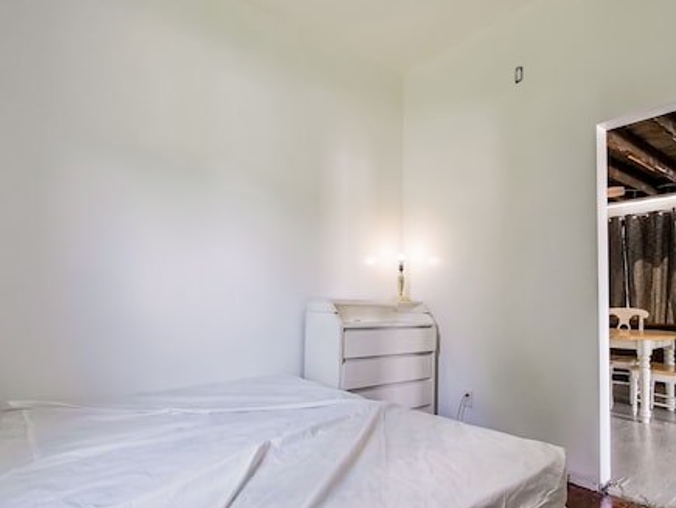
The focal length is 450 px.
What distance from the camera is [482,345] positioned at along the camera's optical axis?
282cm

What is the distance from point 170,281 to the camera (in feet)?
8.44

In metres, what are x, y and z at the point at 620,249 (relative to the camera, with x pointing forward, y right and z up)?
(5.67, 3.86, 0.07)

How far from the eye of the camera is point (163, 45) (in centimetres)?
269

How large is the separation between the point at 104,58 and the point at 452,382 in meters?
2.75

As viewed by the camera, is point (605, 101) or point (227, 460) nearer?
point (227, 460)

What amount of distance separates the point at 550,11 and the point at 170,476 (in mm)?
3002

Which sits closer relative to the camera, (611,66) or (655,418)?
(611,66)

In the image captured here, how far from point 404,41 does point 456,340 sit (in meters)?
2.15

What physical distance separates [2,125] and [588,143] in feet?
9.34

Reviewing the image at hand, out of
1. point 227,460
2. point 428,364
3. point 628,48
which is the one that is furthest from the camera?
point 428,364

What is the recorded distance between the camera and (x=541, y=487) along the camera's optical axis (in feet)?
4.04

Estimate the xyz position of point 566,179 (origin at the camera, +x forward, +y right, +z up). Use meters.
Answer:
(2.44, 1.30, 0.42)

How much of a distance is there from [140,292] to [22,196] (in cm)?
64

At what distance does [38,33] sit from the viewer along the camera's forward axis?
2.39 metres

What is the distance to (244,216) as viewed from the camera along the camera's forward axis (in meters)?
2.83

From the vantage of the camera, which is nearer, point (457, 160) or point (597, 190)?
point (597, 190)

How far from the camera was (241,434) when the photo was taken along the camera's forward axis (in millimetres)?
1668

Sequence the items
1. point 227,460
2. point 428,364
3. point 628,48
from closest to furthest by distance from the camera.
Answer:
point 227,460 < point 628,48 < point 428,364

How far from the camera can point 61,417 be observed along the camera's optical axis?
1.93m

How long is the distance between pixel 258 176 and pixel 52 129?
3.32 feet

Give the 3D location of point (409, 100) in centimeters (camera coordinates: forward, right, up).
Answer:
(363, 59, 121)

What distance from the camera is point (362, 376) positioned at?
2678 mm
